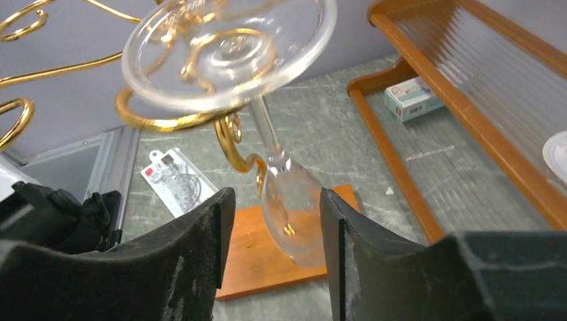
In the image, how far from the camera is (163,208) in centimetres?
49.3

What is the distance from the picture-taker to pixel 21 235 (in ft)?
1.15

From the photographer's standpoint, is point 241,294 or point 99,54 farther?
point 99,54

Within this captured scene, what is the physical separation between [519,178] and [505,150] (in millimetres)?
30

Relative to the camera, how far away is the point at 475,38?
378mm

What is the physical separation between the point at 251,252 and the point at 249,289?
48 millimetres

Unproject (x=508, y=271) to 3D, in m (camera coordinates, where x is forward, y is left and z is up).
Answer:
(0.031, -0.024, -0.012)

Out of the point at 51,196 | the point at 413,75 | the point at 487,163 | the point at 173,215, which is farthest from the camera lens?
the point at 413,75

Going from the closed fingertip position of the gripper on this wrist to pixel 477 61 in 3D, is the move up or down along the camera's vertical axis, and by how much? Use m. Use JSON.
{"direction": "up", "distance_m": 0.137}

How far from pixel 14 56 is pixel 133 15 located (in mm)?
232

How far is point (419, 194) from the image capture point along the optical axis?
40.0 cm

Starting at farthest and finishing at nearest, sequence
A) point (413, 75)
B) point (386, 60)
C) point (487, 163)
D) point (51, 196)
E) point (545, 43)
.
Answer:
point (386, 60) → point (413, 75) → point (487, 163) → point (51, 196) → point (545, 43)

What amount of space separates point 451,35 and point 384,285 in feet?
1.43

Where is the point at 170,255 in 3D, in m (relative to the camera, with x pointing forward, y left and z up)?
(0.074, 0.030, -0.024)

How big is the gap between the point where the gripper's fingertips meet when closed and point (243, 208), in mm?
297

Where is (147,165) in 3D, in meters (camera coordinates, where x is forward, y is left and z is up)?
(0.567, 0.277, -0.013)

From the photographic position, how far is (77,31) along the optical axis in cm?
49.9

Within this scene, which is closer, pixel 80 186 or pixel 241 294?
pixel 241 294

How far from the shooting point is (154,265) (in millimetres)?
65

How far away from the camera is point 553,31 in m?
0.34

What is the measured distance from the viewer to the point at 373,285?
6.3cm

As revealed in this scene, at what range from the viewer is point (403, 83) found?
49.2 centimetres

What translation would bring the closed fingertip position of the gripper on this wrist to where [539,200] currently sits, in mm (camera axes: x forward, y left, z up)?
(75, -202, -13)

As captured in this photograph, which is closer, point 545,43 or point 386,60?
point 545,43

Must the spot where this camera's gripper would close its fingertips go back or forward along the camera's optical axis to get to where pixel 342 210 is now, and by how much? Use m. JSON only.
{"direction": "back", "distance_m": 0.041}

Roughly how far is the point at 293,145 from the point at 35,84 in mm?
516

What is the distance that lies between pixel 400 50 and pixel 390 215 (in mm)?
226
